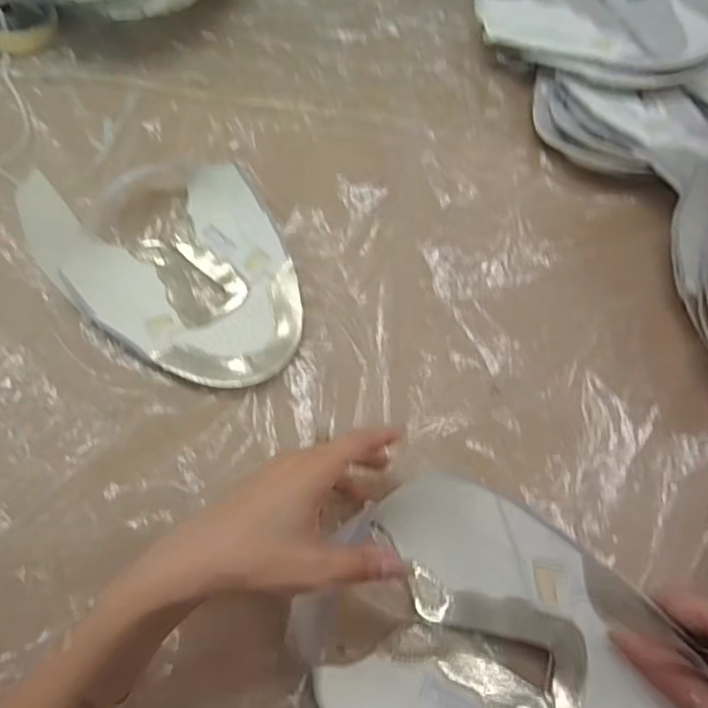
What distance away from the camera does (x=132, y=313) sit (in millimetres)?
435

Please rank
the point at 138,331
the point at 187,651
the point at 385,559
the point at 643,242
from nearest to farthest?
the point at 385,559 → the point at 187,651 → the point at 138,331 → the point at 643,242

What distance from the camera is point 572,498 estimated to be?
0.419m

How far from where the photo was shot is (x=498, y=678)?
367mm

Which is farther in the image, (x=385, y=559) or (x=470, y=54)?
(x=470, y=54)

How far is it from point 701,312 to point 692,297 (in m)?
0.013

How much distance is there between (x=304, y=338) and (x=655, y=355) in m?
0.263

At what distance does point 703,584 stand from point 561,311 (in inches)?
7.67

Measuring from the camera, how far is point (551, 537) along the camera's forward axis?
1.246 feet

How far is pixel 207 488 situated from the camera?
405mm

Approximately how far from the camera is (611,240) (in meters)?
0.493

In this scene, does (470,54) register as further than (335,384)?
Yes

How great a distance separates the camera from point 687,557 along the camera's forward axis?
1.319 feet

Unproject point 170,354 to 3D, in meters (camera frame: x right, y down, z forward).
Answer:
(-0.145, -0.001, 0.428)

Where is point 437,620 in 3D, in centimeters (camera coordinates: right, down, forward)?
(4.8, 16.3, 38.6)

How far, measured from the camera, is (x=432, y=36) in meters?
0.593

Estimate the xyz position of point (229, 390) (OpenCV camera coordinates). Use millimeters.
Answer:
(-97, 25, 424)

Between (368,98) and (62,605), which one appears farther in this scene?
(368,98)

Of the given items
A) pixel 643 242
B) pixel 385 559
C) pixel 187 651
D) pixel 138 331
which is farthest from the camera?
pixel 643 242

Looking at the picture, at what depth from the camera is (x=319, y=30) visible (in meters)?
0.583

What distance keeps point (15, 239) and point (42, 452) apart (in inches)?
7.89

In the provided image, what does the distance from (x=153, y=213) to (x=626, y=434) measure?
41.1 cm

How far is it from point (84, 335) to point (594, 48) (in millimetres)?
535
